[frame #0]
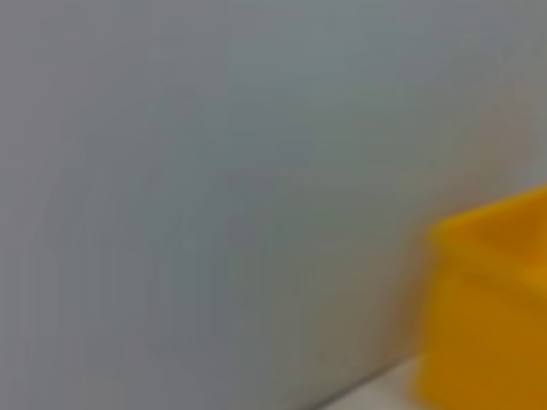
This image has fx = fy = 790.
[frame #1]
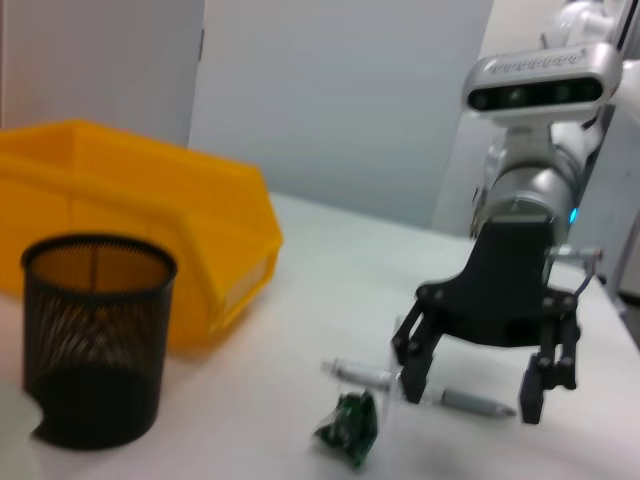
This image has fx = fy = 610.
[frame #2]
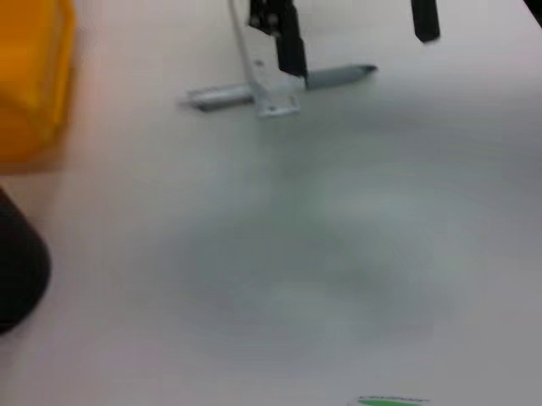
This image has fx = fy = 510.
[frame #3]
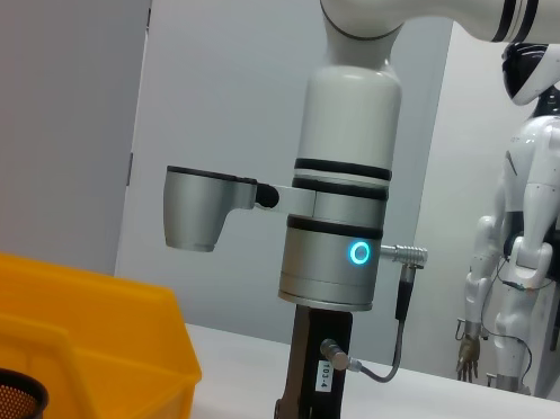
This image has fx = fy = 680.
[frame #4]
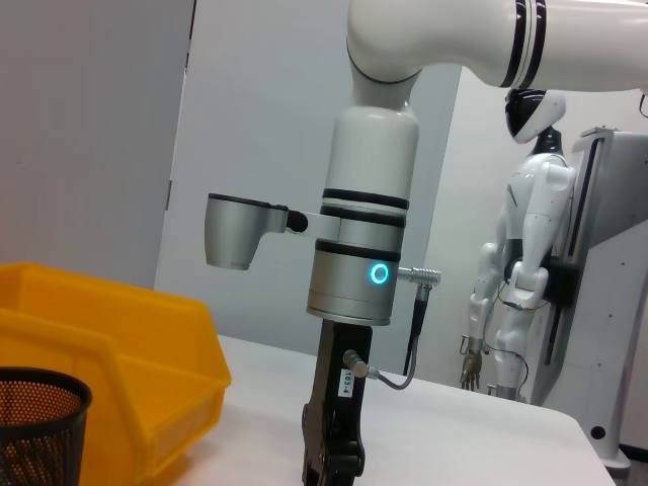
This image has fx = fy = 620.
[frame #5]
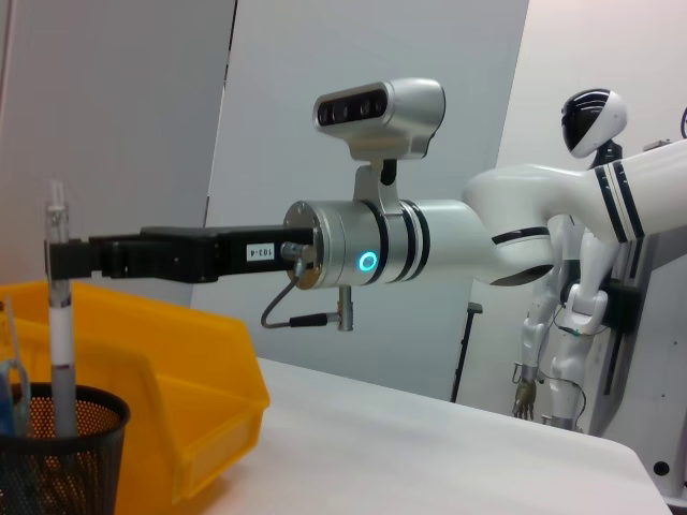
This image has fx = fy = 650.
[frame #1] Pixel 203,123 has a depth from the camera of 35.4 inches.
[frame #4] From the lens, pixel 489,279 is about 89.5 inches away.
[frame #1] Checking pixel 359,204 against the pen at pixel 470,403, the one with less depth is the pen at pixel 470,403.
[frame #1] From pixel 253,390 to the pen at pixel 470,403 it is 6.4 inches.
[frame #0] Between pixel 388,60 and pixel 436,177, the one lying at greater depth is pixel 436,177.
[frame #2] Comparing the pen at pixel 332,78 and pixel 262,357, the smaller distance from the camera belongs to pixel 262,357.
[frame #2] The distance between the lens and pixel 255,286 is 11.8 inches.
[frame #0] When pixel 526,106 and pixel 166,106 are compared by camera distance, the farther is pixel 526,106.
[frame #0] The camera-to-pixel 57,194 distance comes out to 11.5 inches.
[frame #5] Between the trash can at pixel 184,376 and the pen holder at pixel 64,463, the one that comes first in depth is the pen holder.
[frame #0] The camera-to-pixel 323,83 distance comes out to 14.3 inches.
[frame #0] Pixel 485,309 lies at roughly 17.4 inches from the camera.
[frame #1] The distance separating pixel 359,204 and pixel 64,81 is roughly 19.5 inches.
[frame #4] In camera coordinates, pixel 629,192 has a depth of 73.4 inches.
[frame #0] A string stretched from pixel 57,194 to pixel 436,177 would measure 9.8 inches.
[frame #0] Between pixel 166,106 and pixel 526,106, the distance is 11.2 inches.
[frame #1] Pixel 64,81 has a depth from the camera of 22.8 inches.
